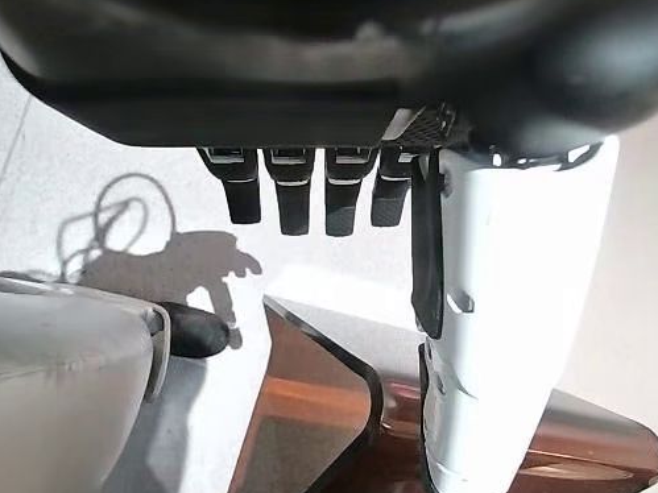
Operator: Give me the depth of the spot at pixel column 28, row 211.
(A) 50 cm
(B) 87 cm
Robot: (A) 50 cm
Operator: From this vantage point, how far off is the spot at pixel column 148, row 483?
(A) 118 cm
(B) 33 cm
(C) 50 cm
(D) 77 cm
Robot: (C) 50 cm
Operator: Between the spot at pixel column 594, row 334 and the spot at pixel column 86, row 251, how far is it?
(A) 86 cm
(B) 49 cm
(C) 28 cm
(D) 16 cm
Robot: (A) 86 cm
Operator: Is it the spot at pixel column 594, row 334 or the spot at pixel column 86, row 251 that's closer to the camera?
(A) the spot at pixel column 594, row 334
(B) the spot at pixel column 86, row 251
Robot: (B) the spot at pixel column 86, row 251
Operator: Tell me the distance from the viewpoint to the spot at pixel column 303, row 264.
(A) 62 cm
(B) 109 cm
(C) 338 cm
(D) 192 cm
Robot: (A) 62 cm
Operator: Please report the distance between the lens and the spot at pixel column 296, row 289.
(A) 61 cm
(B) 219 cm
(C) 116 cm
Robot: (A) 61 cm
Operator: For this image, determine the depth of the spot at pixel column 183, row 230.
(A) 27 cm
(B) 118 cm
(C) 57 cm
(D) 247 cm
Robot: (C) 57 cm
